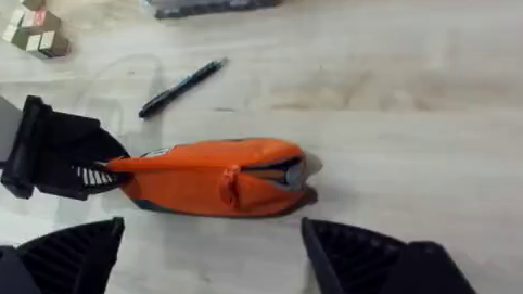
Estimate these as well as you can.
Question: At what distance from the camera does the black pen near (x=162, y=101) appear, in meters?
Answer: 0.54

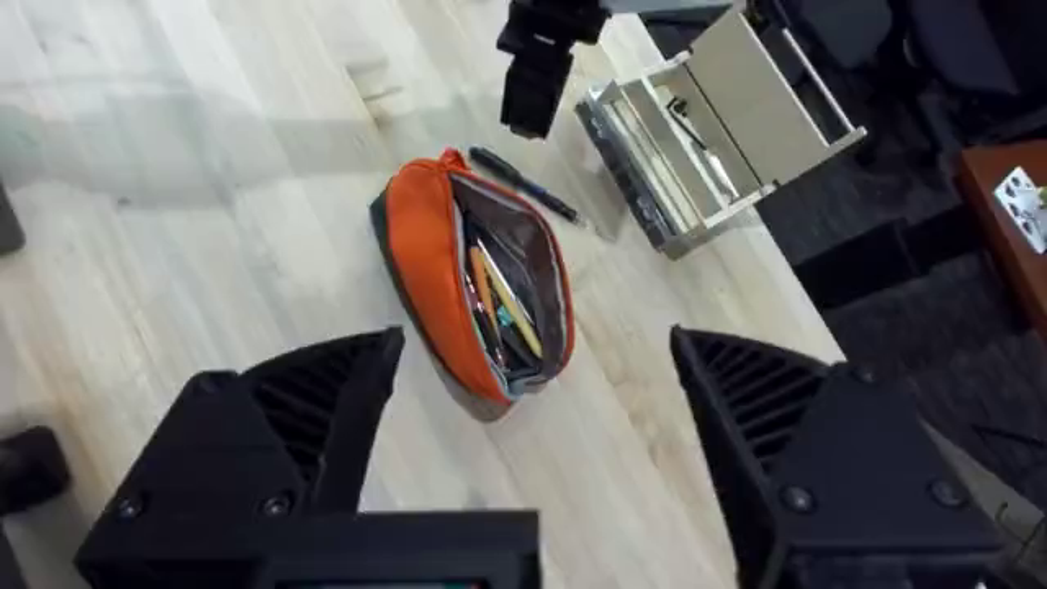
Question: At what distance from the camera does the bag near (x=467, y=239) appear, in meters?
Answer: 0.53

